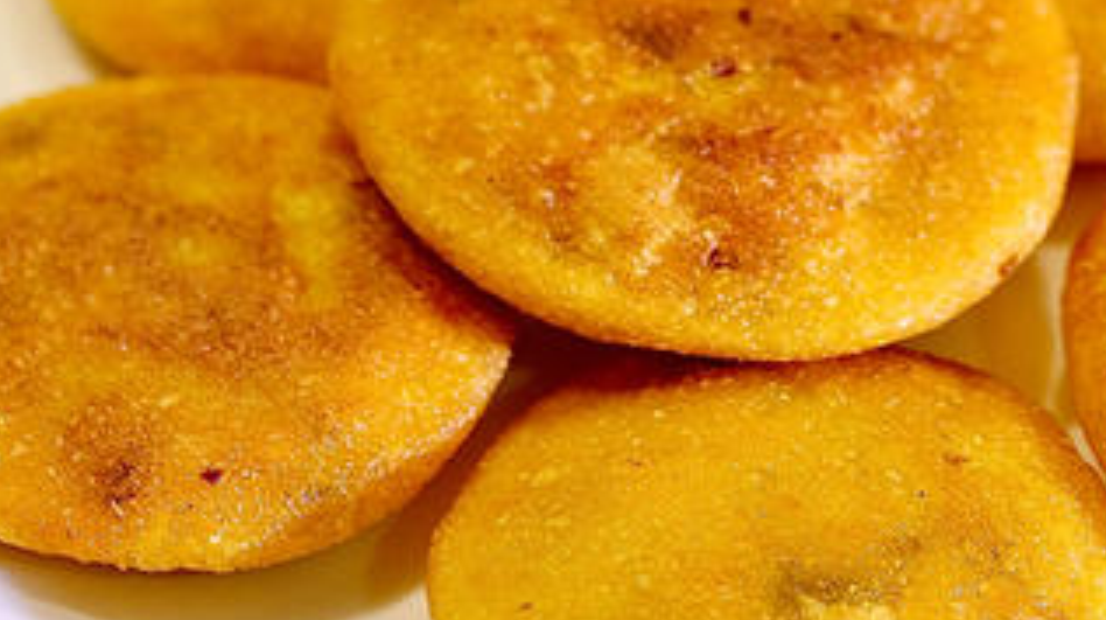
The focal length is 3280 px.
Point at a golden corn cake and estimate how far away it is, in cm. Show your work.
Position in the image: (712, 96)
Edges: (334, 54), (1069, 138)
Apparent span = sqrt((1069 - 334)^2 + (138 - 54)^2) = 740 px
Actual span: about 8.0 cm
Depth = focal length * actual span / apparent span = 3280 * 8.0 / 740 = 35.5 cm
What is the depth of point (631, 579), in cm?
33.1
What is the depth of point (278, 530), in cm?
33.6
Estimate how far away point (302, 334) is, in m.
0.346
